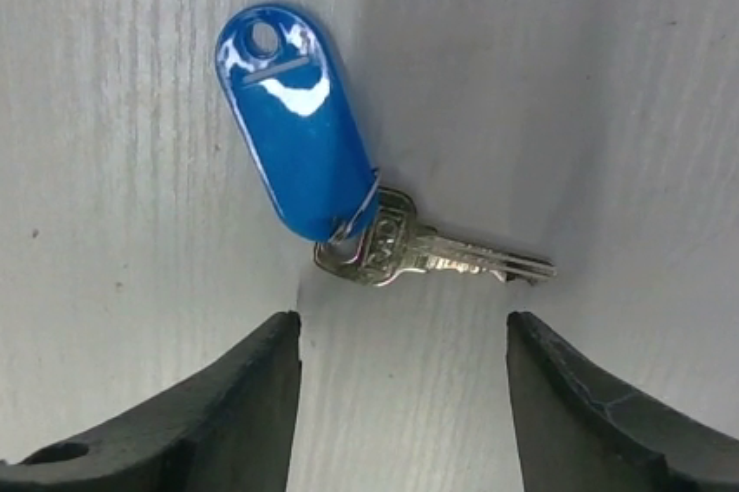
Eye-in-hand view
[request] Would a block dropped immediately to the image-left of the silver key at x=396, y=245 crowd the space between the silver key at x=396, y=245 and the blue key at x=276, y=63?
a. yes
b. no
[reply] a. yes
[request] If the blue key at x=276, y=63 is struck on the side facing away from the silver key at x=396, y=245, which way does it get knocked from the camera's view, right or left?
a. right
b. left
[reply] a. right
